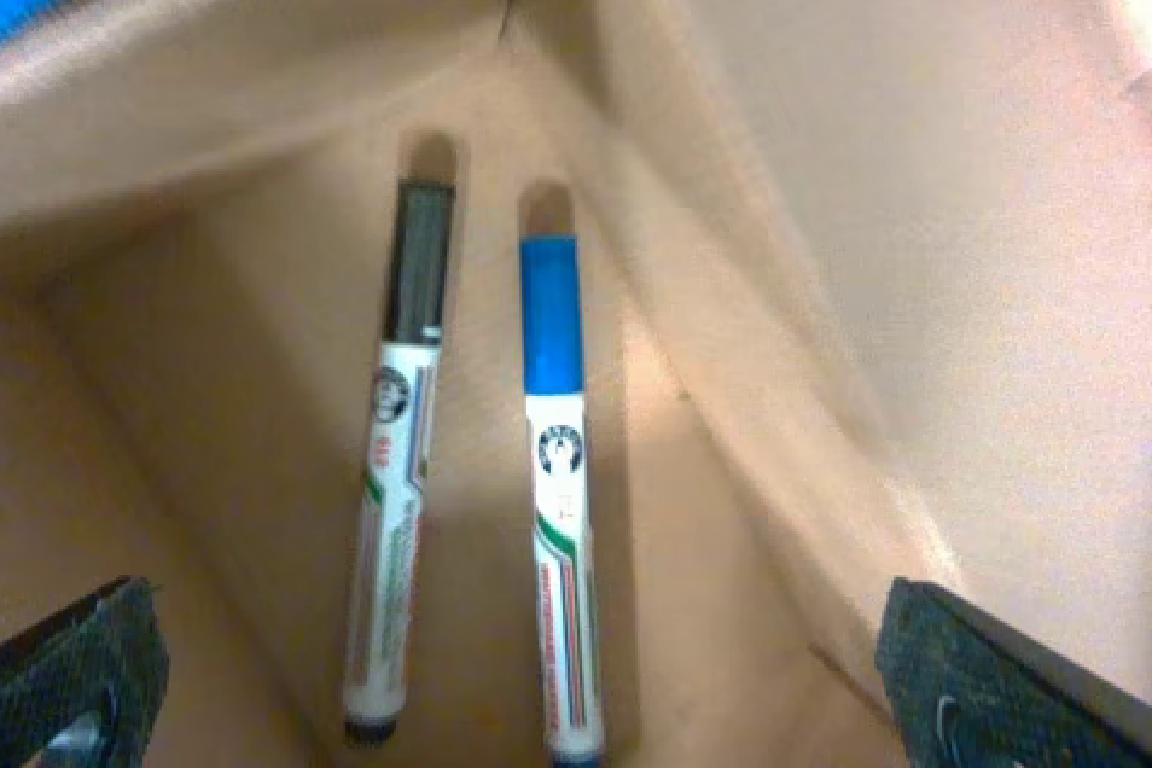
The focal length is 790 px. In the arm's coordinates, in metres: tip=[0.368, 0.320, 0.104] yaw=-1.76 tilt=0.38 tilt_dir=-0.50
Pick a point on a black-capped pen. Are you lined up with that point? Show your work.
Black-capped pen: pixel (397, 467)
Where the gripper would land: (479, 438)
Error right in the image ≈ -0.020 m
Error up in the image ≈ -0.006 m
Image right, in the arm's axes = (cos(yaw), sin(yaw)) = (cos(-1.76), sin(-1.76)) = (-0.188, -0.982)
Image up, in the arm's axes = (-sin(yaw), cos(yaw)) = (0.982, -0.188)
Move = error right · image right + error up · image up = -0.020 · (-0.188, -0.982) + (-0.006) · (0.982, -0.188) = (-0.002, 0.021) m
New position = tip + move = (0.368, 0.320) + (-0.002, 0.021) = (0.366, 0.341) m
Distance to move = √((-0.002)² + 0.021²) = 0.021 m
Lined up (within 0.02 m)? 0.021 ≥ 0.02, so no
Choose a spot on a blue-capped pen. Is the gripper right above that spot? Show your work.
Blue-capped pen: pixel (561, 505)
Where the gripper would land: (479, 438)
Error right in the image ≈ 0.020 m
Error up in the image ≈ -0.015 m
Image right, in the arm's axes = (cos(yaw), sin(yaw)) = (cos(-1.76), sin(-1.76)) = (-0.188, -0.982)
Image up, in the arm's axes = (-sin(yaw), cos(yaw)) = (0.982, -0.188)
Move = error right · image right + error up · image up = 0.020 · (-0.188, -0.982) + (-0.015) · (0.982, -0.188) = (-0.018, -0.017) m
New position = tip + move = (0.368, 0.320) + (-0.018, -0.017) = (0.350, 0.303) m
Distance to move = √((-0.018)² + (-0.017)²) = 0.025 m
Lined up (within 0.02 m)? 0.025 ≥ 0.02, so no
